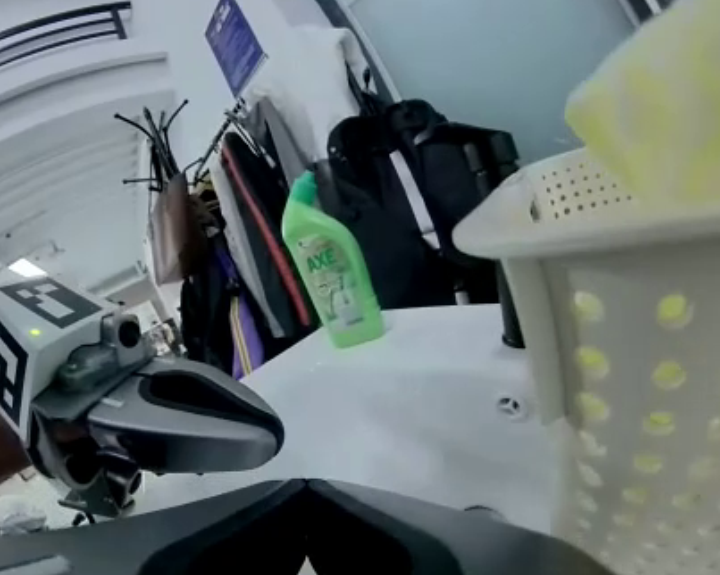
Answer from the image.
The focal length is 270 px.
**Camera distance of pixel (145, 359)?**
Close to 142mm.

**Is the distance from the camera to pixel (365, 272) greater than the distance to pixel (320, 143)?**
No

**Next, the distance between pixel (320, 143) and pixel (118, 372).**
It's about 711mm.

